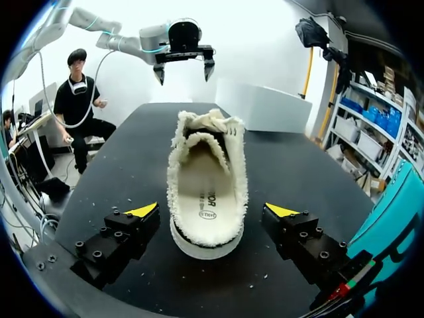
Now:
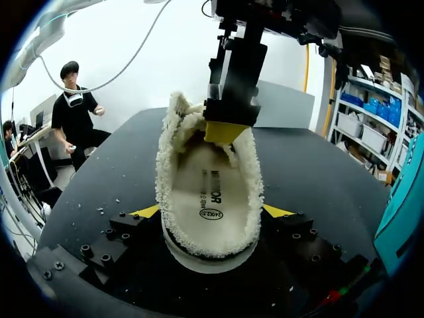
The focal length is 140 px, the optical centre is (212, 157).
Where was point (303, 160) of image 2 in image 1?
[292, 168]
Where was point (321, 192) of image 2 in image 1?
[302, 199]
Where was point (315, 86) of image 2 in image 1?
[316, 87]
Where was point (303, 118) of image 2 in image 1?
[298, 123]
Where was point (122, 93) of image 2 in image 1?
[123, 83]
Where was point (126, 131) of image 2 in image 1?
[130, 128]
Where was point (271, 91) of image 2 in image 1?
[270, 97]
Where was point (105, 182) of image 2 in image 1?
[115, 182]
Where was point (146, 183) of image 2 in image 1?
[154, 184]
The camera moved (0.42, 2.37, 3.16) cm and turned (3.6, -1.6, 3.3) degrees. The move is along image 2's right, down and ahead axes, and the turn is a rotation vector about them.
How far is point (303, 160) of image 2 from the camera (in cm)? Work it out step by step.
Same point in image 1: (292, 168)
Lens distortion: too large to triangulate
Depth ≈ 23.3 cm
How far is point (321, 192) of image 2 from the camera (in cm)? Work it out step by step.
Same point in image 1: (302, 199)
Lens distortion: too large to triangulate
Depth ≈ 15.2 cm
